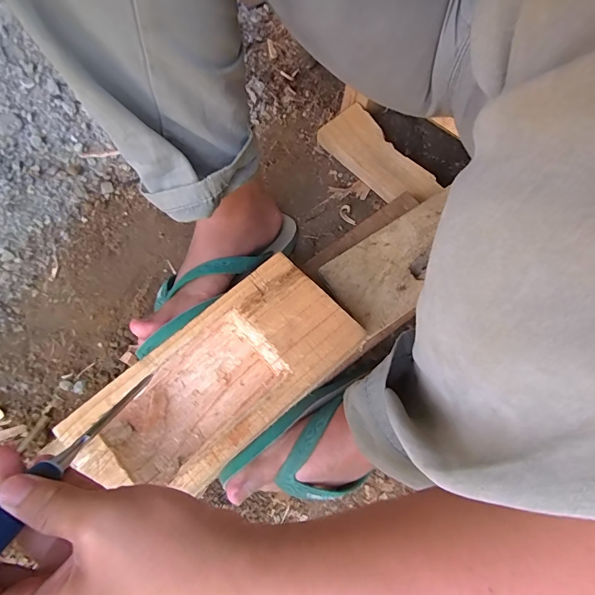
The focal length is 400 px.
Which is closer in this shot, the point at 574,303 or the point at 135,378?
the point at 574,303

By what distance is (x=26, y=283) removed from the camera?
0.468 meters

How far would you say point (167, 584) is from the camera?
0.557 feet

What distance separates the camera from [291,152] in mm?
562

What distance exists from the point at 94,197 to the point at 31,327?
178 mm

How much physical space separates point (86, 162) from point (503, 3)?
55.7cm

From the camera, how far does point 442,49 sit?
1.068 ft

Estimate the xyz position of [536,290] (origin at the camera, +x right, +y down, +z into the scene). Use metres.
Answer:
(0.046, -0.001, 0.075)

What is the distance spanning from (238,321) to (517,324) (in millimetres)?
312

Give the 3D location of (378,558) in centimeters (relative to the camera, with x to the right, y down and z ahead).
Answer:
(3.5, 11.4, 17.3)

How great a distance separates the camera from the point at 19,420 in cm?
42.4

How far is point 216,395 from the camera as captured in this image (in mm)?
383

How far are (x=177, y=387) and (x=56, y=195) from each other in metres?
0.316

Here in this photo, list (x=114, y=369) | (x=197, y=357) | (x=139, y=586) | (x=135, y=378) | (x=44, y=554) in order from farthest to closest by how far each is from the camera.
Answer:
(x=114, y=369), (x=197, y=357), (x=135, y=378), (x=44, y=554), (x=139, y=586)

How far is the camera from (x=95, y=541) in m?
0.168

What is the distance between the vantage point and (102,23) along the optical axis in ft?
0.797

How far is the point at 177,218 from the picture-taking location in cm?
36.4

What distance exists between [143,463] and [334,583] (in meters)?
0.222

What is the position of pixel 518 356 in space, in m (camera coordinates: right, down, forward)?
(0.047, 0.013, 0.084)

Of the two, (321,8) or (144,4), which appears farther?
(321,8)

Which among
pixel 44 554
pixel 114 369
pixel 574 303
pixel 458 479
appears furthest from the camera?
pixel 114 369

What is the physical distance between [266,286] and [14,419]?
311mm

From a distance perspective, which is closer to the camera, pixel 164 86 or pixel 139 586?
pixel 139 586
